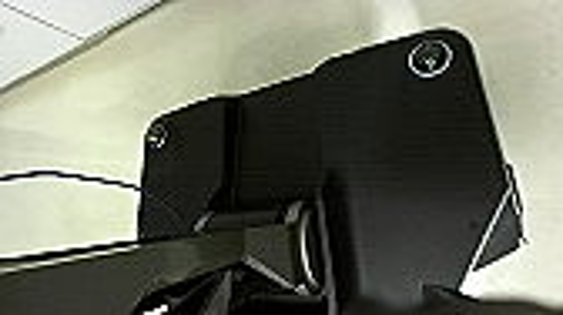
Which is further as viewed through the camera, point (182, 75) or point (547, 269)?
point (182, 75)

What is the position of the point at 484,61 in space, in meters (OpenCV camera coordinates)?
(0.437, -0.204, 0.648)

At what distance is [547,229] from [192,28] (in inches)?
43.19

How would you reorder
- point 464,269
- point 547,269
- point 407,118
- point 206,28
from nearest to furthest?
point 464,269 < point 407,118 < point 547,269 < point 206,28

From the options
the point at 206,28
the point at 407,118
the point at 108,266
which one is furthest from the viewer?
the point at 206,28

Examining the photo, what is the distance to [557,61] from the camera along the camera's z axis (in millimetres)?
580

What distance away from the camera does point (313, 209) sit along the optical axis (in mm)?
406

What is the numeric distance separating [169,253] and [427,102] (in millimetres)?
377

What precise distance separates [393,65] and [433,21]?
0.376 m

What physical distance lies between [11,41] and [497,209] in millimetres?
1614

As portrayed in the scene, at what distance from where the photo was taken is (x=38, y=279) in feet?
0.641

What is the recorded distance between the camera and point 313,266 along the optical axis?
38.3cm

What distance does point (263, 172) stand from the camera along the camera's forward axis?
55.4 centimetres

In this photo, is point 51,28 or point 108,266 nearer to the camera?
point 108,266

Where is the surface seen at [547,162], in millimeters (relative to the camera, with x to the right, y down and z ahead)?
(499, 11, 563)

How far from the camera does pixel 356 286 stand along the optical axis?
39.9 centimetres

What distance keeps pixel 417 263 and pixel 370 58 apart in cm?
30.0

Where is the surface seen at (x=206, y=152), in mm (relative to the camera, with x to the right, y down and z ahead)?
(-146, -8, 591)

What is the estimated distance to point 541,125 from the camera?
22.65 inches

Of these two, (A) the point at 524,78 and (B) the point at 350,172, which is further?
(A) the point at 524,78

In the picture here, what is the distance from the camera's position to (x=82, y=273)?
0.668ft

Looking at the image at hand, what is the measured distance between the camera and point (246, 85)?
35.95 inches

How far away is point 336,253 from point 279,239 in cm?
10.4
